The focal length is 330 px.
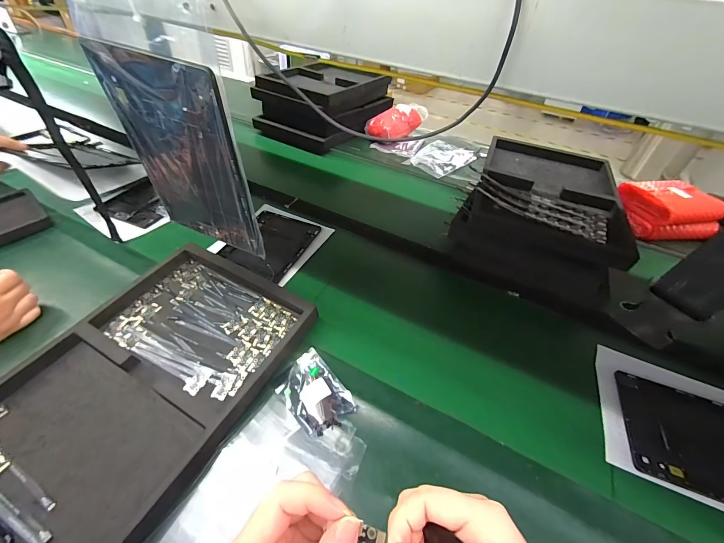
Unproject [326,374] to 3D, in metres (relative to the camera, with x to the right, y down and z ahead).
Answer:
(-0.053, 0.153, 0.485)

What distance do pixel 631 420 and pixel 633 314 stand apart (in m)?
0.358

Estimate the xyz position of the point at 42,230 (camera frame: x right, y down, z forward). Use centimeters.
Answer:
(-66.8, -8.6, 68.4)

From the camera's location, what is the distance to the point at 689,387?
505mm

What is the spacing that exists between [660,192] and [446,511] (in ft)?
3.125

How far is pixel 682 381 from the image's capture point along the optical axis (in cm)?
51.1

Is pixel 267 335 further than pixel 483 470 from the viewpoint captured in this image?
Yes

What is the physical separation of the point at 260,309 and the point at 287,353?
101 mm

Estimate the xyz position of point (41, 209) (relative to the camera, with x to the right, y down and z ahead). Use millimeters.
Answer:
(-681, -132, 694)

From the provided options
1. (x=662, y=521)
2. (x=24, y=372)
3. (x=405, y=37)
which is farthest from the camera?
(x=24, y=372)

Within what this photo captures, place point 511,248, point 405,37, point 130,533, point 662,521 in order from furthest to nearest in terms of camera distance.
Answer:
point 511,248
point 662,521
point 130,533
point 405,37

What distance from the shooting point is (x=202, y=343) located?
51.0 centimetres

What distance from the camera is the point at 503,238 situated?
65.2cm

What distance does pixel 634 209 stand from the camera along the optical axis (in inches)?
31.31

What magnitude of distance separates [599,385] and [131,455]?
0.669 m

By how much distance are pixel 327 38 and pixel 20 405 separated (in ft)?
1.932

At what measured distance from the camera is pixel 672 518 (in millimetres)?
378

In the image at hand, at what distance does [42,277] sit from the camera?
586 millimetres

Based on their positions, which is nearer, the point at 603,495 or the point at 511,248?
the point at 603,495

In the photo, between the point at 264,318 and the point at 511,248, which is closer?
the point at 264,318

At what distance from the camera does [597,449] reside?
1.449 feet

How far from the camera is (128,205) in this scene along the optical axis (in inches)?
30.10

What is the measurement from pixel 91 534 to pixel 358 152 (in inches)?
39.65
